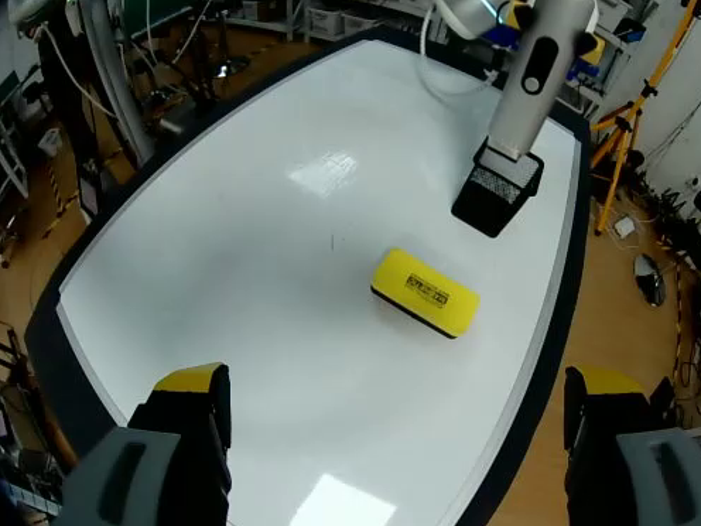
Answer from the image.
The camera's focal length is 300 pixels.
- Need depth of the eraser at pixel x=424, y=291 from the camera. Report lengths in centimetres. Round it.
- It's roughly 29 cm from the lens.
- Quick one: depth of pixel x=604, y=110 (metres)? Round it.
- Pixel x=604, y=110 sits about 1.31 m away.
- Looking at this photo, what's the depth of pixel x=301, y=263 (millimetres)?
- It's 332 mm away.
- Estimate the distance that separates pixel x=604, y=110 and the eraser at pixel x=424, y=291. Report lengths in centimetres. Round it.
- ~224 cm
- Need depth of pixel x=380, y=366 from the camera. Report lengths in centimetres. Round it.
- Estimated at 28 cm.
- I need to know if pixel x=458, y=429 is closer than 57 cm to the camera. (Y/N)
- Y
